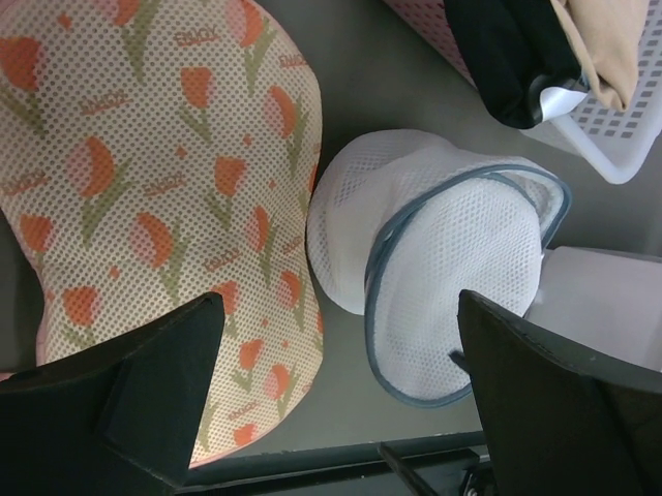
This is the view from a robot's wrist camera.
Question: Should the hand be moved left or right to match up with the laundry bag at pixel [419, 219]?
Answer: Right.

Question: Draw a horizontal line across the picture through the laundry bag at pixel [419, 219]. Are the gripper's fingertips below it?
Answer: Yes.

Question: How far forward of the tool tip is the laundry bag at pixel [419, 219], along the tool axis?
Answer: Looks like 8.1 cm.

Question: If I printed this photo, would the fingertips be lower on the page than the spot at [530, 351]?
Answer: No.

